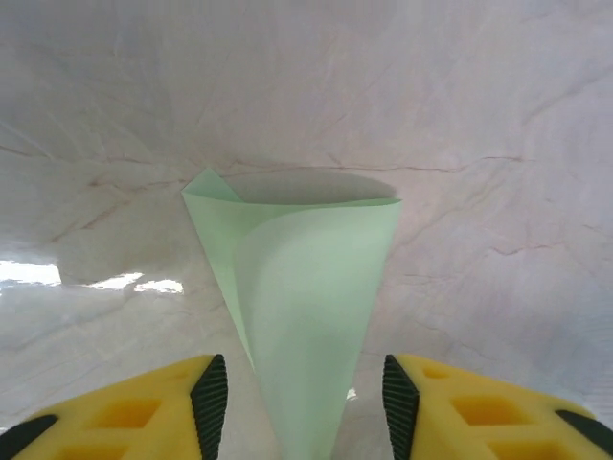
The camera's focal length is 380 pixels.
farther from viewpoint the surface at (488, 315) vs the surface at (357, 217): The surface at (488, 315).
the surface at (16, 18) depth from viewpoint: 8 centimeters.
the surface at (158, 391) camera range: 7 centimeters.
camera-to-surface at (71, 440) distance: 6 centimeters.
est. distance the surface at (71, 440) to the surface at (69, 197): 6 centimeters.
